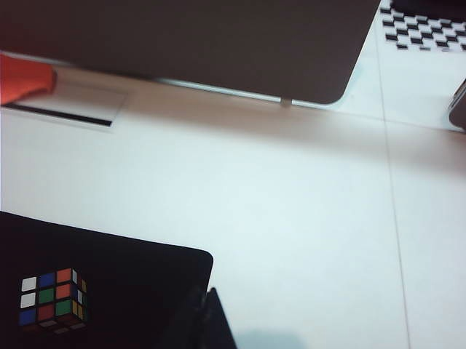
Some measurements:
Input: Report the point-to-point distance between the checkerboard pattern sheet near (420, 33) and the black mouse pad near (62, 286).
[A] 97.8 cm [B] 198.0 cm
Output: A
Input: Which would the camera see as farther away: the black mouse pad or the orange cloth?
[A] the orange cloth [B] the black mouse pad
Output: A
